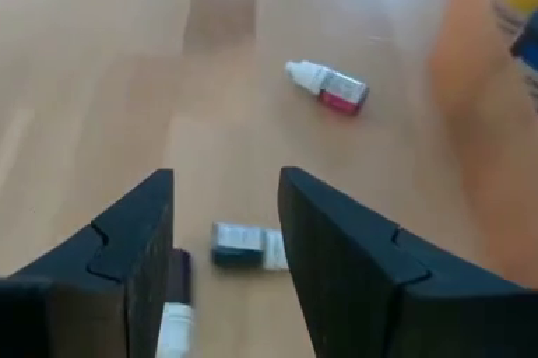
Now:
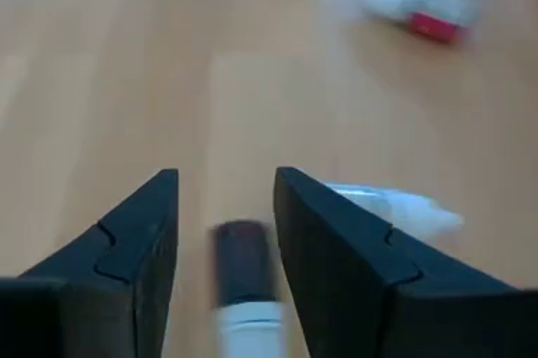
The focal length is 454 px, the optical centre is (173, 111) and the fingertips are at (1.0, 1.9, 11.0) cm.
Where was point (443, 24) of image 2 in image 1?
[342, 100]
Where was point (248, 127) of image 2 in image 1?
[194, 175]
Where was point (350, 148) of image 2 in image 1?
[265, 196]
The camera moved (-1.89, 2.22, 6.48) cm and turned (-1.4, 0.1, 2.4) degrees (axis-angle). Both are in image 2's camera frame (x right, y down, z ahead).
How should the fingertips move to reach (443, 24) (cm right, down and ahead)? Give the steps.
Match in image 1: (342, 100)
Lens distortion: small
Corrected for the turn = (342, 100) rotated by (1.4, -0.1, -2.4) degrees = (340, 82)
Shift in x = 340 - 443 = -103 px
Pixels from centre = 340 - 173 = 167 px
Depth = (focal length * move right - pixels from centre * move ahead) / shift = (454 * (-1.89) - 167 * 6.48) / (-103) = (-858.06 - 1082.16) / (-103) = -1940.22 / (-103) = 18.8 cm
Right of the camera = (x - centre x) * depth / focal length = (443 - 173) * 18.8 / 454 = 11.2 cm
Down from the camera = (y - centre y) * depth / focal length = (24 - 111) * 18.8 / 454 = -3.6 cm
Offset = (right, down, depth) - fingertips = (11.2, -3.6, 18.8) - (1.0, 1.9, 11.0) = (10.2, -5.5, 7.8) cm
Would the fingertips close on that exact spot? no
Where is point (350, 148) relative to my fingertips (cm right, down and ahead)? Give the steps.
Match in image 1: (265, 196)
Lens distortion: small
Corrected for the turn = (265, 196) rotated by (1.4, -0.1, -2.4) degrees = (267, 181)
Shift in x = 267 - 350 = -83 px
Pixels from centre = 267 - 173 = 94 px
Depth = (focal length * move right - pixels from centre * move ahead) / shift = (454 * (-1.89) - 94 * 6.48) / (-83) = (-858.06 - 609.12) / (-83) = -1467.18 / (-83) = 17.7 cm
Right of the camera = (x - centre x) * depth / focal length = (350 - 173) * 17.7 / 454 = 6.9 cm
Down from the camera = (y - centre y) * depth / focal length = (148 - 111) * 17.7 / 454 = 1.4 cm
Offset = (right, down, depth) - fingertips = (6.9, 1.4, 17.7) - (1.0, 1.9, 11.0) = (5.9, -0.5, 6.7) cm
Would the fingertips close on that exact spot? no
